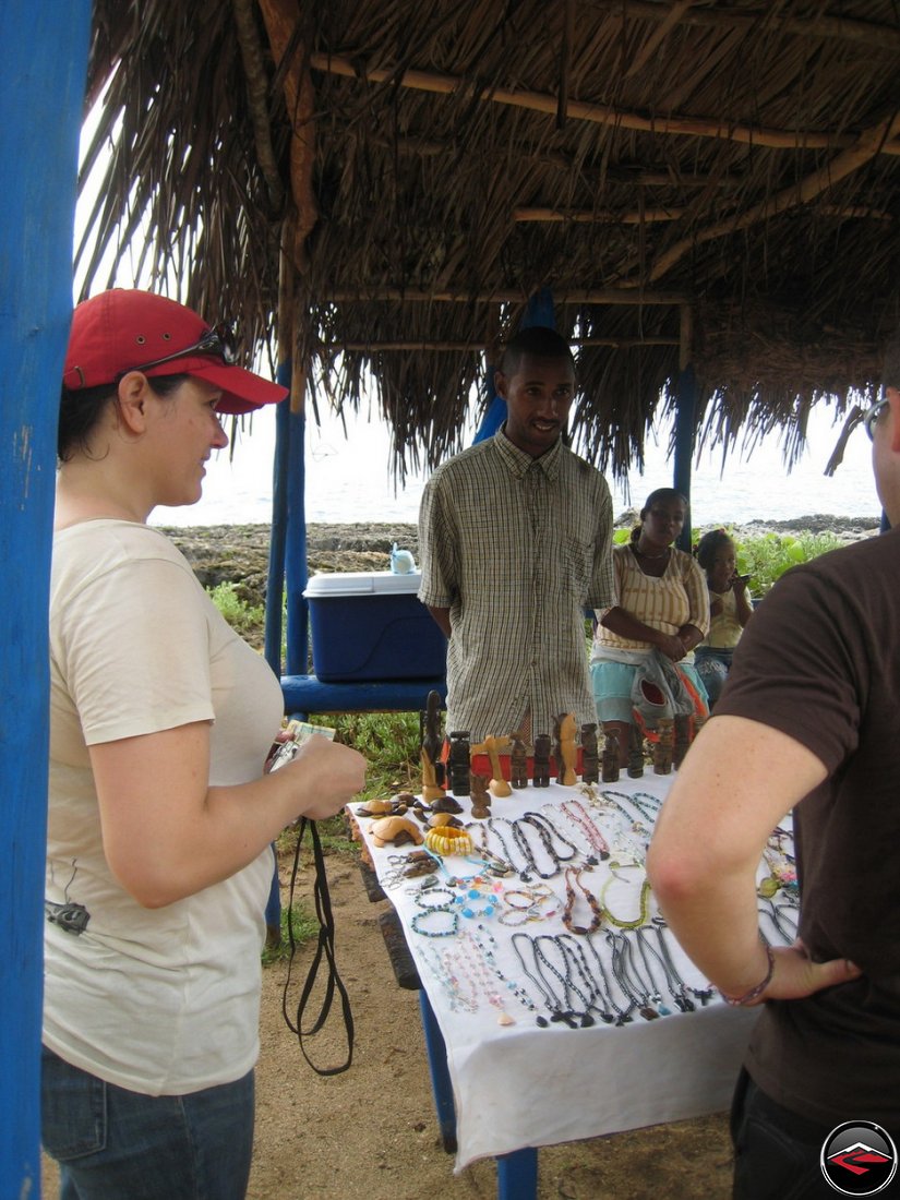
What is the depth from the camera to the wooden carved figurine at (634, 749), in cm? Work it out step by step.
Edge pixels: (637, 726), (634, 778)
Physical size parallel to the image plane ≈ 14.8 cm
Apparent size = sqrt((637 - 634)^2 + (778 - 726)^2) = 52 px
Focal length ≈ 930 px
Distance = focal length * physical size / apparent size = 930 * 14.8 / 52 = 264.7 cm
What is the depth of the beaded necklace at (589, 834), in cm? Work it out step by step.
Edge pixels: (567, 801), (607, 859)
Physical size parallel to the image plane ≈ 17.0 cm
Apparent size = sqrt((607 - 567)^2 + (859 - 801)^2) = 70 px
Distance = focal length * physical size / apparent size = 930 * 17.0 / 70 = 225.9 cm
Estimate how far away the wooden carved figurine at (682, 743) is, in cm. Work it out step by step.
Edge pixels: (679, 716), (677, 770)
Physical size parallel to the image plane ≈ 16.1 cm
Apparent size = sqrt((679 - 677)^2 + (770 - 716)^2) = 54 px
Distance = focal length * physical size / apparent size = 930 * 16.1 / 54 = 277.3 cm
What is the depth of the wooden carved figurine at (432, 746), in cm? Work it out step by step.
Edge pixels: (429, 692), (433, 800)
Physical size parallel to the image plane ≈ 29.5 cm
Apparent size = sqrt((433 - 429)^2 + (800 - 692)^2) = 108 px
Distance = focal length * physical size / apparent size = 930 * 29.5 / 108 = 254.0 cm
